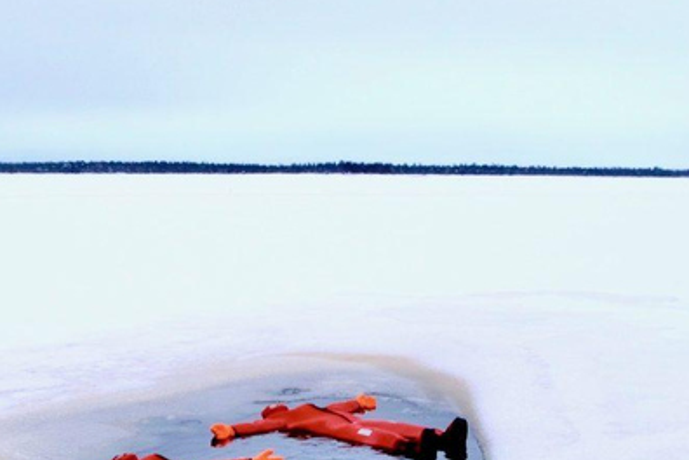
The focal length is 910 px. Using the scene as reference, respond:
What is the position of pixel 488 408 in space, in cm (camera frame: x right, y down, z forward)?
(138, 173, 867)

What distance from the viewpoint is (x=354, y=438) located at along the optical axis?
7.95m

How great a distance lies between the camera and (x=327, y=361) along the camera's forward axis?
10.9 m

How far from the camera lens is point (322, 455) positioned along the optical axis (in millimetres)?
7714

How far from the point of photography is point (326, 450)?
786 cm

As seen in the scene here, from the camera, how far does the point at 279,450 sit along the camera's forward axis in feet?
25.6

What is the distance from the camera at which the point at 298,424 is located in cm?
820

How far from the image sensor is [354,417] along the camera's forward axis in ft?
27.4

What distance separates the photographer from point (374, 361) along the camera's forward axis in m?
10.9

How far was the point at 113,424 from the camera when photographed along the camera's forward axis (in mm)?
8143
